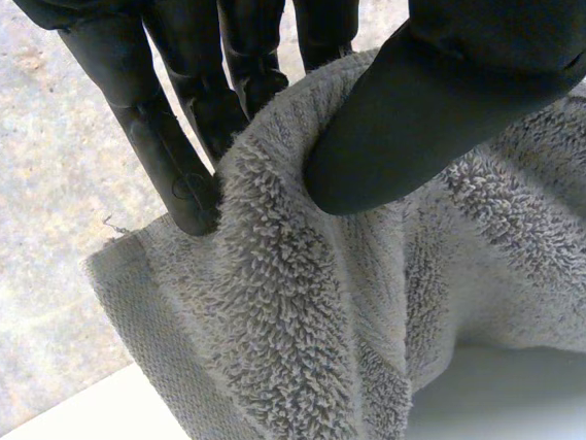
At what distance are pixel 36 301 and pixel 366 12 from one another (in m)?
0.64

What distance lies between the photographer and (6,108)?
0.50m

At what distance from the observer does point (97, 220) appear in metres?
0.55

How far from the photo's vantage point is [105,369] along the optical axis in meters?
0.58

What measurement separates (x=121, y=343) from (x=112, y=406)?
91mm

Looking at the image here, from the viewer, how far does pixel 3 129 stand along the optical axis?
1.646ft

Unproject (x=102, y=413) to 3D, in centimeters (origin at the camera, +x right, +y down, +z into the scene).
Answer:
(-24.3, 24.8, 51.6)

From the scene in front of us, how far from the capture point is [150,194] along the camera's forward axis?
0.57m

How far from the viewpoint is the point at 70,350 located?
22.11 inches

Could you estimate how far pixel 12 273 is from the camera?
0.53 meters

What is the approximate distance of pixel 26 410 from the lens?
0.55m

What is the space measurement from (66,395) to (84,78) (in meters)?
0.43

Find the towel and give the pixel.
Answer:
(318,331)

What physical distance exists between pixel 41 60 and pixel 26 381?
0.42m

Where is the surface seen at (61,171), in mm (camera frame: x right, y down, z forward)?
(-297, -62, 529)
